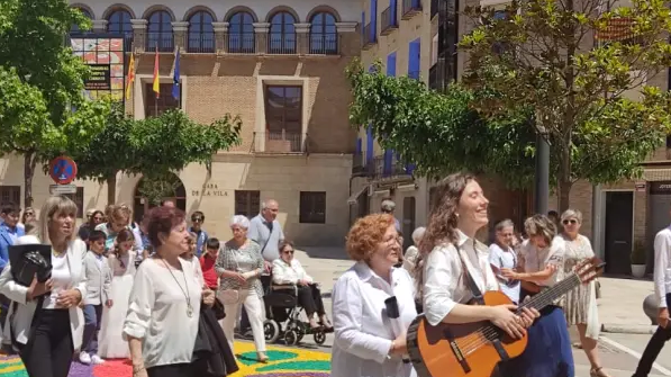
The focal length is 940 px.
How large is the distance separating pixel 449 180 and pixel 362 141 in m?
40.8

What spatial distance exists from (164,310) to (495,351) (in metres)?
2.02

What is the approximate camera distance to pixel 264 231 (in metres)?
12.6

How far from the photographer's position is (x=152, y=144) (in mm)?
39360

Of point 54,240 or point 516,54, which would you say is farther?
point 516,54

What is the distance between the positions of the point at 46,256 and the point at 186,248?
1.17 m

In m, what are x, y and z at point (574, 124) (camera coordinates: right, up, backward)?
(3.77, 1.01, -14.82)

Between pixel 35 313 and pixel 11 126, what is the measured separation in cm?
1849

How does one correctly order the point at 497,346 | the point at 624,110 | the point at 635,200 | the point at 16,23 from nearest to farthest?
the point at 497,346 → the point at 624,110 → the point at 16,23 → the point at 635,200

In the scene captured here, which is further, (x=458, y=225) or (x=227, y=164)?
(x=227, y=164)

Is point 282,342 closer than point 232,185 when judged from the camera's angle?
Yes

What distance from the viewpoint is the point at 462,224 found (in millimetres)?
4336

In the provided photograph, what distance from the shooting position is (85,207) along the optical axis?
151 feet

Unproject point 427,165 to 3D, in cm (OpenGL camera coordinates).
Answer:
(211, 51, -2154)

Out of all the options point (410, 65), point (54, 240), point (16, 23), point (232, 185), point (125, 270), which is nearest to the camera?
point (54, 240)

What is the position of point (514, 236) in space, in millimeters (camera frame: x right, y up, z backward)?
(2045, -553, -10730)

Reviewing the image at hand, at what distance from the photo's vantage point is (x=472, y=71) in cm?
1516

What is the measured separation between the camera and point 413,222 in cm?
3865

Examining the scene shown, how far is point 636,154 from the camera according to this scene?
21.6m

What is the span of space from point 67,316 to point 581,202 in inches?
993

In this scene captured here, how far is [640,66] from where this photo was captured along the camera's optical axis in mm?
14198

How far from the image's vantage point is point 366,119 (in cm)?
2145

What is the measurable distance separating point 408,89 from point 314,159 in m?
25.8
